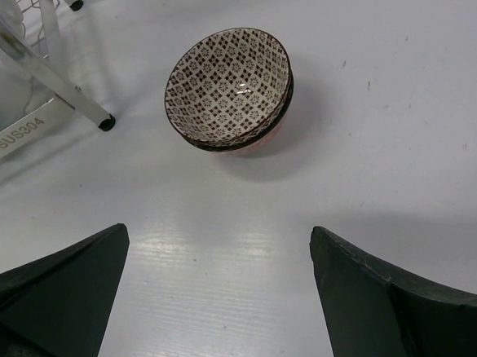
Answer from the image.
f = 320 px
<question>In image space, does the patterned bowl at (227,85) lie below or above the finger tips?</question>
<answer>above</answer>
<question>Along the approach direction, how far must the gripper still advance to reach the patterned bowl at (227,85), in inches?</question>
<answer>9 inches</answer>
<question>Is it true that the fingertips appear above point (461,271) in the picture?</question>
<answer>yes</answer>
